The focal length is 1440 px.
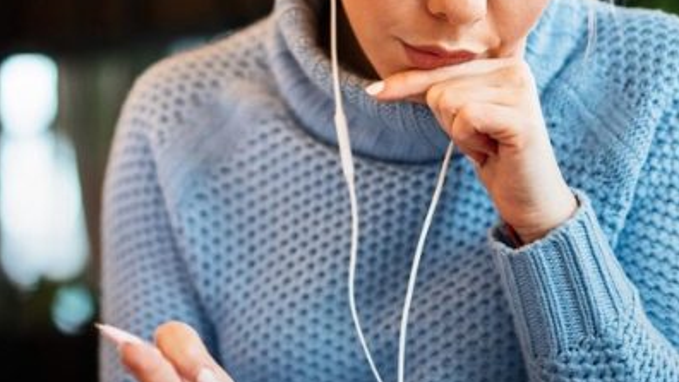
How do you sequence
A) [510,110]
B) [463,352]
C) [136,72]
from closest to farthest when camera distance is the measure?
[510,110], [463,352], [136,72]

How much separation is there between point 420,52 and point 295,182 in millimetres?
211

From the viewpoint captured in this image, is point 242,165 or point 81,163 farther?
point 81,163

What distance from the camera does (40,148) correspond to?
3.89 m

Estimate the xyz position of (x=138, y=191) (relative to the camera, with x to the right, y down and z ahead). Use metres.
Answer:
(-0.17, 0.00, 1.21)

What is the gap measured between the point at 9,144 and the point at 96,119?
0.30 m

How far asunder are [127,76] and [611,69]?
9.06 feet

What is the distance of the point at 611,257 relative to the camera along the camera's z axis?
0.91 metres

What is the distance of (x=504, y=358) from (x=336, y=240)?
16 cm

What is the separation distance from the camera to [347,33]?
112cm

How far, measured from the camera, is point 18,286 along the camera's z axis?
3887mm

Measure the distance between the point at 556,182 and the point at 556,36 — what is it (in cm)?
22

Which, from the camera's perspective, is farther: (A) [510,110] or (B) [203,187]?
(B) [203,187]

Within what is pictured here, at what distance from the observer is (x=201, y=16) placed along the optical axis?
3542 millimetres

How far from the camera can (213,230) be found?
1.18 m

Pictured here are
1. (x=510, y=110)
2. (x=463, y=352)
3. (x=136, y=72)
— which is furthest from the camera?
(x=136, y=72)

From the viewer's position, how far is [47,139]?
385 cm

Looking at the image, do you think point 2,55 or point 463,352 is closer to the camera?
point 463,352

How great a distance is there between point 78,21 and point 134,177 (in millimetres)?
2635

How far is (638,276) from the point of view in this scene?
1014mm

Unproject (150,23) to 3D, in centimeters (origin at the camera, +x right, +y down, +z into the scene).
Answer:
(-48, -43, 365)

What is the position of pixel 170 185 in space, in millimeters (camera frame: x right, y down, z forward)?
(-140, -4, 1190)

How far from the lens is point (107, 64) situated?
381 cm
